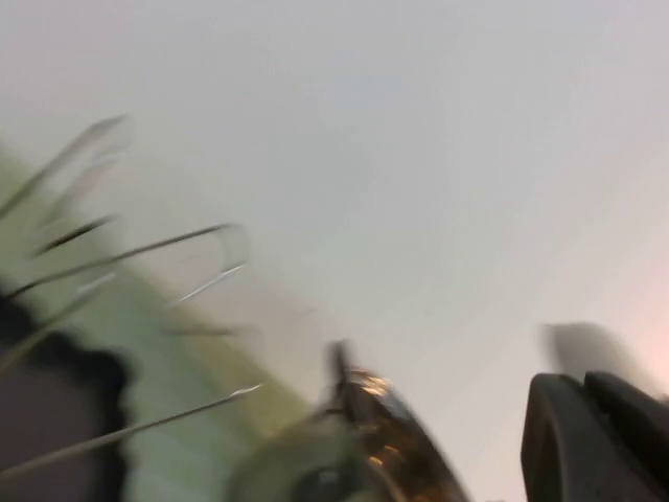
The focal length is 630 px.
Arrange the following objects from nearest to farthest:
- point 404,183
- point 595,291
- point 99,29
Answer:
1. point 99,29
2. point 404,183
3. point 595,291

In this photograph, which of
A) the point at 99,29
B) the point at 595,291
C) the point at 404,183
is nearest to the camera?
the point at 99,29

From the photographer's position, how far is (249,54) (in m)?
0.51

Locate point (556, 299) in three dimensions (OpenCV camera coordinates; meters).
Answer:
(0.253, 0.045, 0.712)

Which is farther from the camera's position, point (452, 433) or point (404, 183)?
point (452, 433)

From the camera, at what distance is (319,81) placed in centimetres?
53.3

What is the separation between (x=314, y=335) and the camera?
0.68 meters

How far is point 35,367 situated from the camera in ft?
1.25

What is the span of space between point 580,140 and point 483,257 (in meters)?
0.15

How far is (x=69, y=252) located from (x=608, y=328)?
60.1cm

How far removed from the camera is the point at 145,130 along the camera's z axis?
0.54 metres

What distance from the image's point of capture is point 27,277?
1.373 feet

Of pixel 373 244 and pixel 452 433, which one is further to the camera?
pixel 452 433

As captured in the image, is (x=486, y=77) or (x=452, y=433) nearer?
(x=486, y=77)

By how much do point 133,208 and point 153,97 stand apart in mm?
106

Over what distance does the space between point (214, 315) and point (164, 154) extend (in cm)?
17.8

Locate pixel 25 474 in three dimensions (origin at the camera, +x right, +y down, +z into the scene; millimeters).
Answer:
(-158, 111, 329)

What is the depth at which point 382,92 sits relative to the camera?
0.55m

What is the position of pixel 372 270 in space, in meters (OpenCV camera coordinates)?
(0.043, 0.011, 0.647)

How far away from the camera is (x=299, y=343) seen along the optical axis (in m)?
0.69

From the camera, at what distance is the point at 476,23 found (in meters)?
0.52

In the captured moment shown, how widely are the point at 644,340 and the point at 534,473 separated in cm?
75.6

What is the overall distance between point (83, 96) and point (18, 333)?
0.723ft
